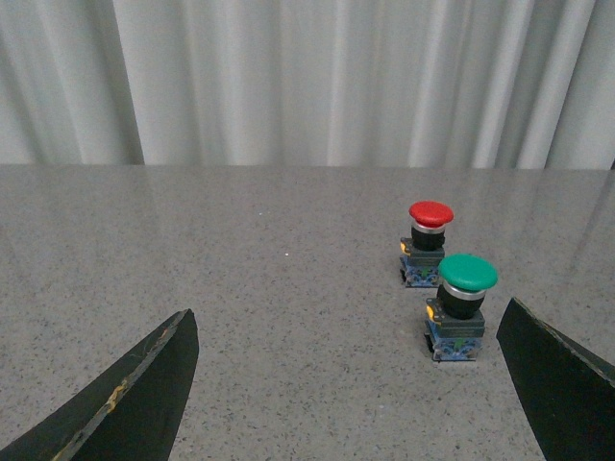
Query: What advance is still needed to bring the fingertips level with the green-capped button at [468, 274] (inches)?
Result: About 5.2 inches
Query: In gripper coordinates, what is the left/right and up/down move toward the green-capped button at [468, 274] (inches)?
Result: 4.0 inches to the right, 3.2 inches down
